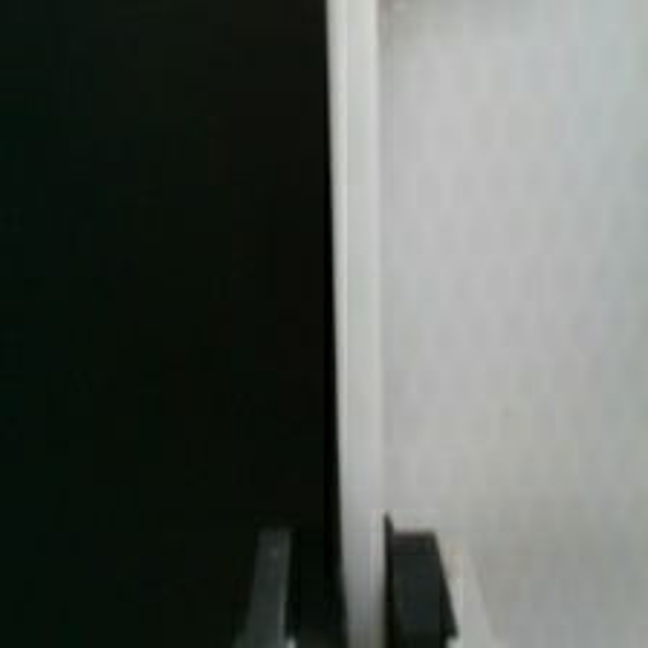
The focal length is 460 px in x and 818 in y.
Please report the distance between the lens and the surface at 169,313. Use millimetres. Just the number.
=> 97
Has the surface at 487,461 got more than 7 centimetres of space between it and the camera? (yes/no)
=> yes
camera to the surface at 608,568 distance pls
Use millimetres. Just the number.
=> 106
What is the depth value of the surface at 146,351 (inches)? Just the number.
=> 3.8
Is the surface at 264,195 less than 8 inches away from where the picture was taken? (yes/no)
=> yes
